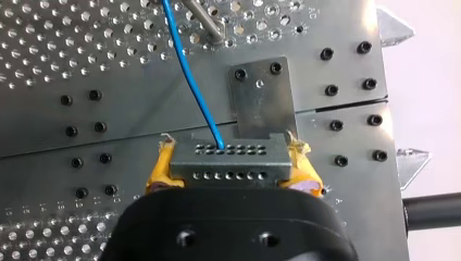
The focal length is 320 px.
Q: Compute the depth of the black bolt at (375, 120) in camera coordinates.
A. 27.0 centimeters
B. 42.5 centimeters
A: A
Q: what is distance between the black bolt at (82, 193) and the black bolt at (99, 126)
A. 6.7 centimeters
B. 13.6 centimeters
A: A
